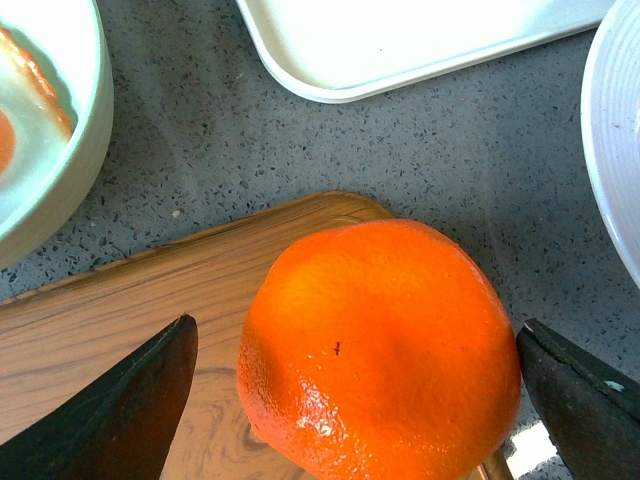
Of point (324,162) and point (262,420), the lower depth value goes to point (262,420).
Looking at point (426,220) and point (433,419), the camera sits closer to point (433,419).
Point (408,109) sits 188 mm from the camera.
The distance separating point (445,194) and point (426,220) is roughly 16 mm.
